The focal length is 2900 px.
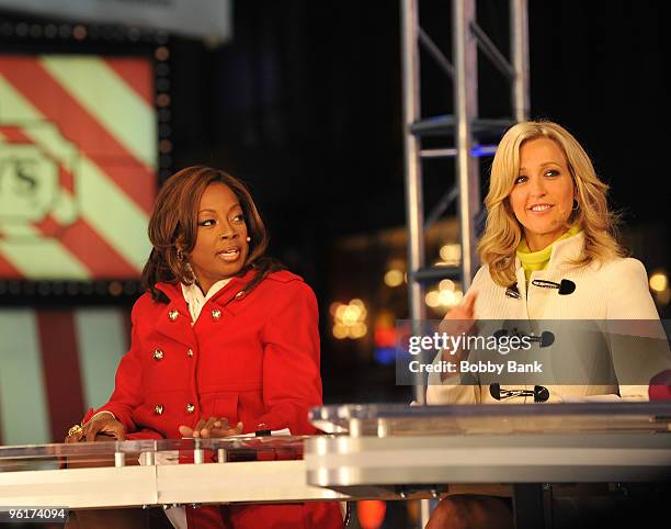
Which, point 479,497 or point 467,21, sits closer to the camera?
point 479,497

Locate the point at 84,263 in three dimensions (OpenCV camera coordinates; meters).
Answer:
(-1.20, 0.00, 13.91)

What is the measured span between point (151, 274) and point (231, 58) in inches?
922

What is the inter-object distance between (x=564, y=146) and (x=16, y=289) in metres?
8.62

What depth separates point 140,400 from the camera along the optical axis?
6422mm

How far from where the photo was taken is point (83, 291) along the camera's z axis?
13937 mm

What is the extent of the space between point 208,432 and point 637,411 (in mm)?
1371

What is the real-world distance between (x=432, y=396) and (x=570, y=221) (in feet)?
1.87

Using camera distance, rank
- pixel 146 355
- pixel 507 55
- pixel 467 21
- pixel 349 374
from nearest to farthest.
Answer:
1. pixel 146 355
2. pixel 467 21
3. pixel 507 55
4. pixel 349 374

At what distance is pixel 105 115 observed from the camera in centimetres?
1398

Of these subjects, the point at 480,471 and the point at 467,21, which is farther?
the point at 467,21

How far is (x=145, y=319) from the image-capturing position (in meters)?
6.43

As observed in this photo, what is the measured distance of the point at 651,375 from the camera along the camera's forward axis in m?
4.99

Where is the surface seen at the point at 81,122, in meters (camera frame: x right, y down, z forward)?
(-1.22, -0.68, 13.90)

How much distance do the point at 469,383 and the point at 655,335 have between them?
0.33m

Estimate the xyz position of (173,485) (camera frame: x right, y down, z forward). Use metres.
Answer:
(-0.27, 0.36, 4.77)

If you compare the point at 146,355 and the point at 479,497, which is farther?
the point at 146,355

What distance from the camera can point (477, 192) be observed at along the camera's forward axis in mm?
10187

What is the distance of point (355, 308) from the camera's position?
30.1 meters

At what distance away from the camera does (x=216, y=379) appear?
20.1 feet

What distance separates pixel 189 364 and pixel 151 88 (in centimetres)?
791

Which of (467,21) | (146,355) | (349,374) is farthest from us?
(349,374)

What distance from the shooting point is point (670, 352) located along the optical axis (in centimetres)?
502
